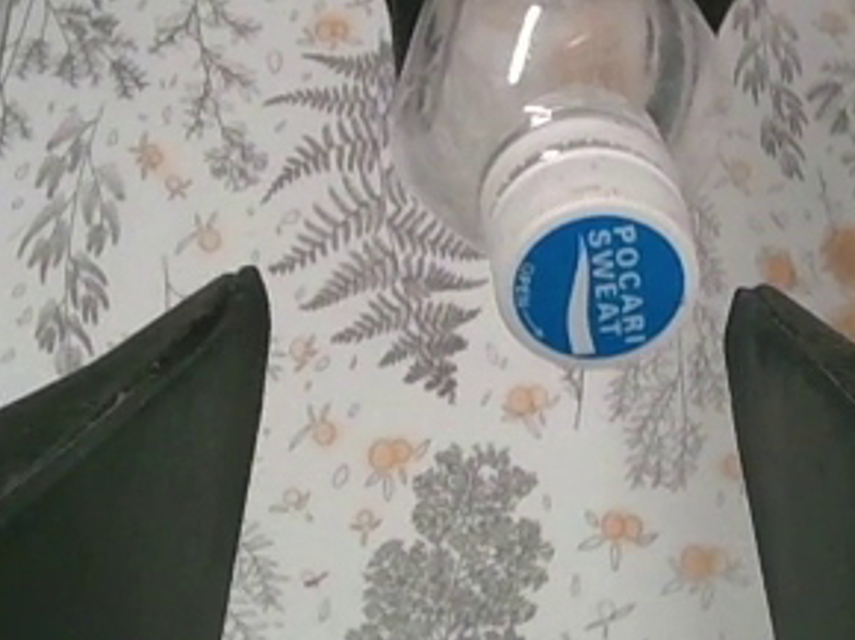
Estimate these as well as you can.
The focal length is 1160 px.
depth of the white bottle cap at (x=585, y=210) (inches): 6.3
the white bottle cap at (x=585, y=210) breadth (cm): 2.9
